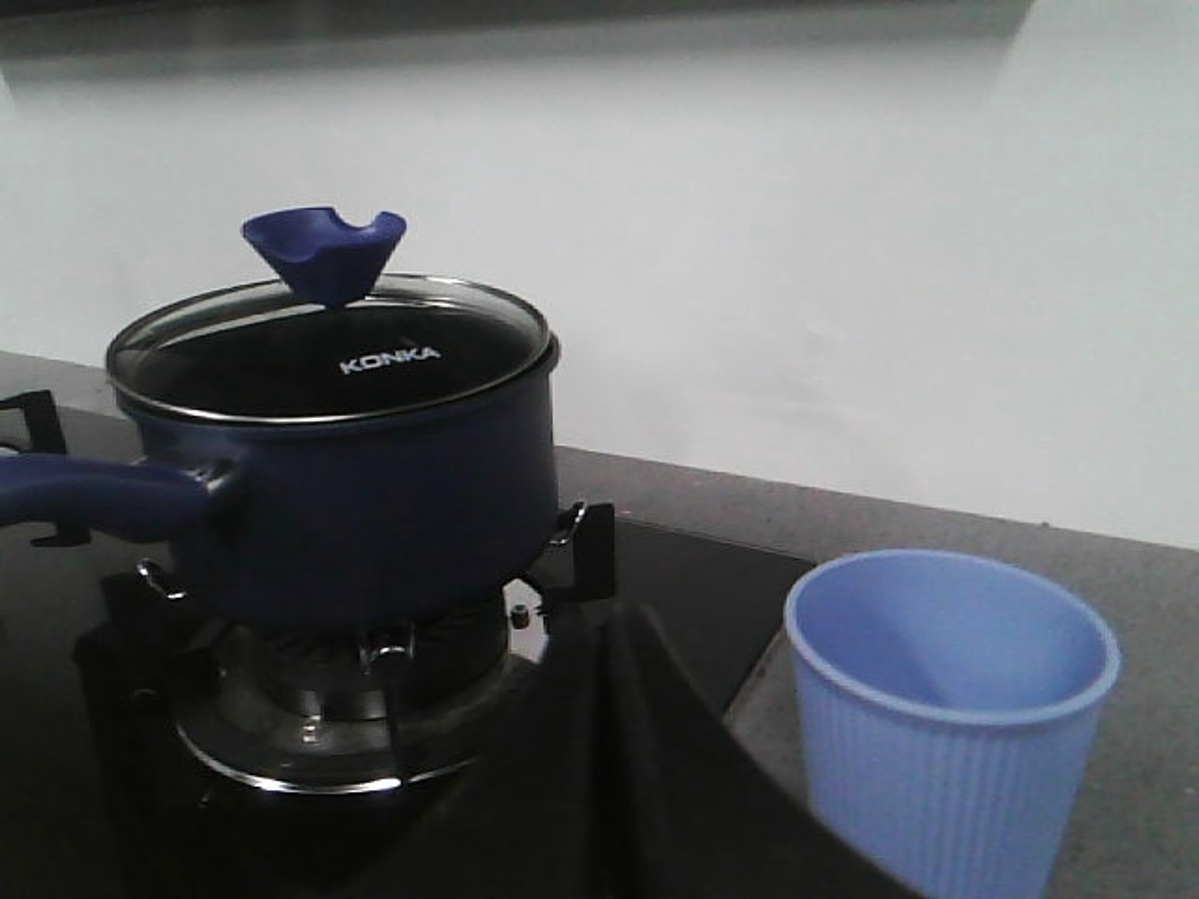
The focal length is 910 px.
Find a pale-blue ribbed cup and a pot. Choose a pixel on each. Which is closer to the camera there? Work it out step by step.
Pale-blue ribbed cup: pixel (956, 675), depth ≈ 27.6 cm
Pot: pixel (343, 472), depth ≈ 30.6 cm
Compare the depths: 27.6 < 30.6
Closer to the camera: pale-blue ribbed cup
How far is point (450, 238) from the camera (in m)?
0.648
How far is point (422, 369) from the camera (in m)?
0.328
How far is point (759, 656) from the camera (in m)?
0.411
